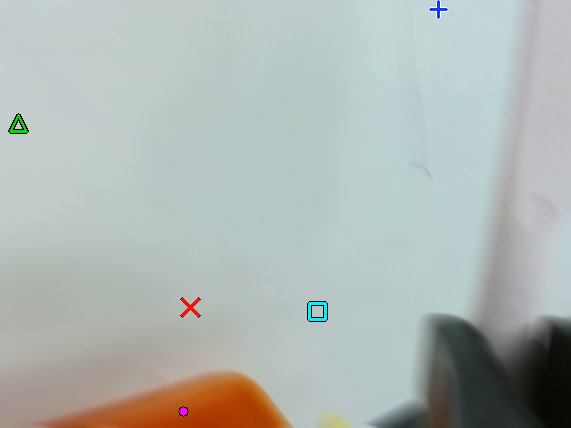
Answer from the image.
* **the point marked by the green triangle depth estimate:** 0.140 m
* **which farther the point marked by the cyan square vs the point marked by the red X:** The point marked by the cyan square
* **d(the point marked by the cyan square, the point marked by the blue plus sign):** 0.142 m
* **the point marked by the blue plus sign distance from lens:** 0.209 m
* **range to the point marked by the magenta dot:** 0.231 m
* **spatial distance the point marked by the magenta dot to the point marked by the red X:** 0.050 m
